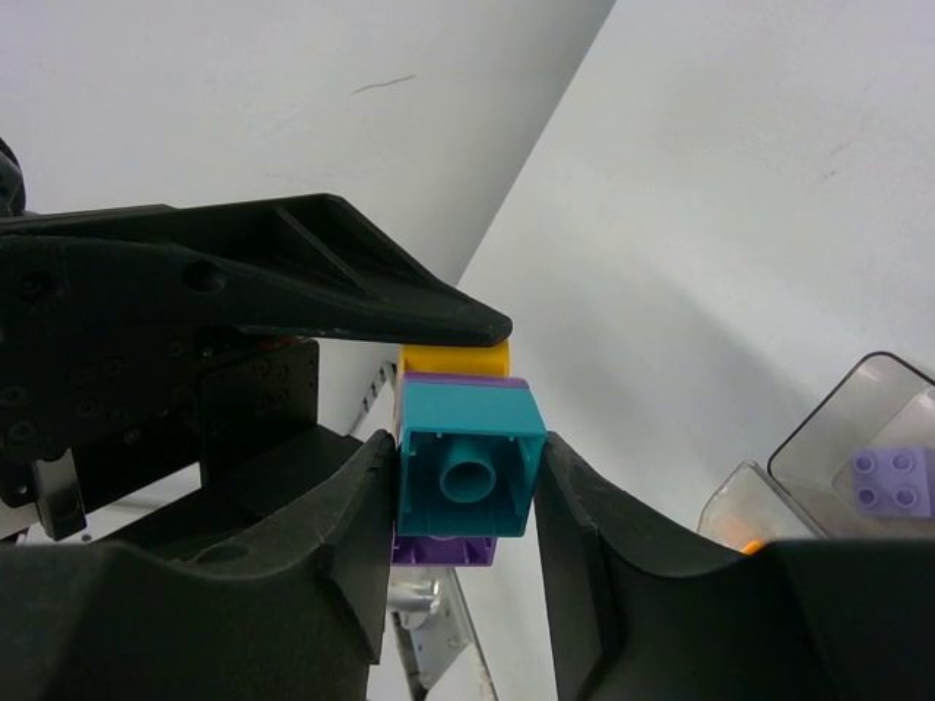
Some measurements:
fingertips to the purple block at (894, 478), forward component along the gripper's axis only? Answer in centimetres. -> 5.1 cm
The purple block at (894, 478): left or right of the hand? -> right
